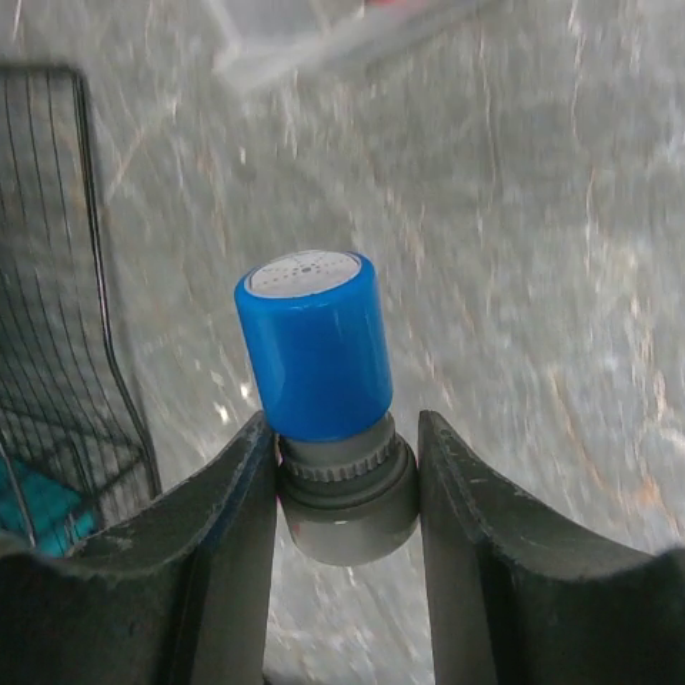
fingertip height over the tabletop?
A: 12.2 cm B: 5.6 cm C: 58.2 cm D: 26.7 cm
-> A: 12.2 cm
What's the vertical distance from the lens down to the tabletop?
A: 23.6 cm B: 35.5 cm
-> A: 23.6 cm
